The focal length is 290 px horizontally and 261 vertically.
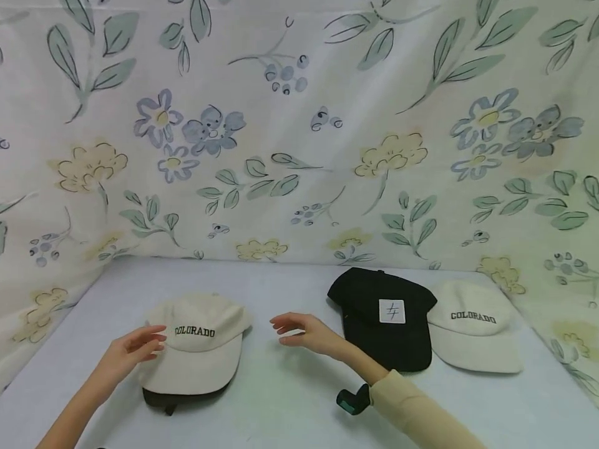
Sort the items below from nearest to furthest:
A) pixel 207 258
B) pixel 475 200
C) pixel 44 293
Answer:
pixel 44 293
pixel 475 200
pixel 207 258

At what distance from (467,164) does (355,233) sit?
274 mm

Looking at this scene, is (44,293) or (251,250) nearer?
(44,293)

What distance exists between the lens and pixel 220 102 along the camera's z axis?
0.50 m

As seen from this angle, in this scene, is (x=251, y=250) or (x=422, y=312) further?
(x=251, y=250)

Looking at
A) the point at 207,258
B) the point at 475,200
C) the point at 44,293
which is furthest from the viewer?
the point at 207,258

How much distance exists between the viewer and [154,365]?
1.572 ft

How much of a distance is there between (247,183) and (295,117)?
0.17m

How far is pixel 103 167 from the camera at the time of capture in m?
0.51

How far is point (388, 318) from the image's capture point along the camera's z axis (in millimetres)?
590

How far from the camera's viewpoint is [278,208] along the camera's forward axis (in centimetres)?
65.7

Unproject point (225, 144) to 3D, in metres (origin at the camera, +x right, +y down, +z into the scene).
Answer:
(-0.144, -0.174, 0.561)

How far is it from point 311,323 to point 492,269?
55.5cm

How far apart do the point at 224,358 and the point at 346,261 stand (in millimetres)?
413

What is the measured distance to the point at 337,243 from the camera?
74.1 centimetres

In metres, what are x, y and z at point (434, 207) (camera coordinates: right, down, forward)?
(0.299, -0.042, 0.684)

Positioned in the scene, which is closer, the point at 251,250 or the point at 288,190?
the point at 288,190

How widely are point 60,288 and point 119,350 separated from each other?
0.29 m

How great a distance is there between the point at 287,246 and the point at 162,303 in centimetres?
32.7

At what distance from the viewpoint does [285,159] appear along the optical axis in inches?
22.75

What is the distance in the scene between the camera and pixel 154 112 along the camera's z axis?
512mm

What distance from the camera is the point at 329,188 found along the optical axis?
2.060ft

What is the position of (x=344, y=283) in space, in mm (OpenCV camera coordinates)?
(100, 149, 677)
